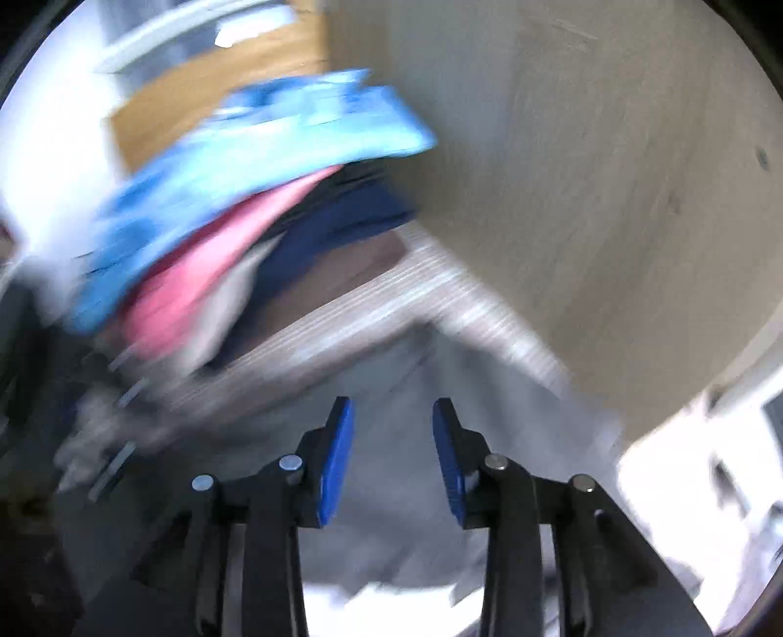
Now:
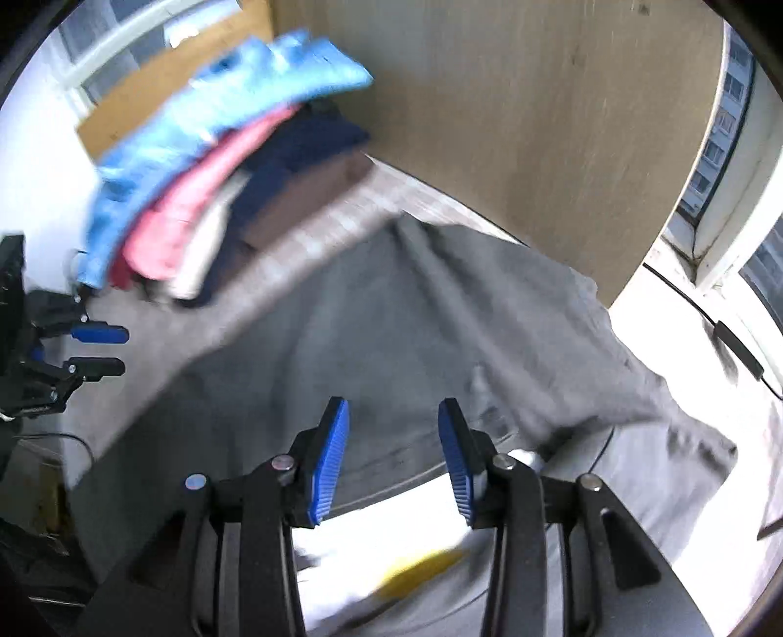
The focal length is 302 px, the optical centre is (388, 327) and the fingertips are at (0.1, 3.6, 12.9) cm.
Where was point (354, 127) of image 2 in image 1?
[404, 202]
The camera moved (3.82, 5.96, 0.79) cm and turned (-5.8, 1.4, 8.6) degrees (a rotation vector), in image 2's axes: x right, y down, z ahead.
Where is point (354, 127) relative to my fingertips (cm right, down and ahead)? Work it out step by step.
Same point in image 1: (404, 202)
Lens distortion: too large to triangulate
Depth ~ 25.3 cm
Right of the camera ~ -3.4 cm
Down from the camera ~ -20.0 cm
Offset = (right, down, depth) - fingertips = (-3.4, -20.0, 25.3) - (0.1, 3.6, 12.9) = (-3.5, -23.6, 12.4) cm
Is that point where the fingertips would close? no
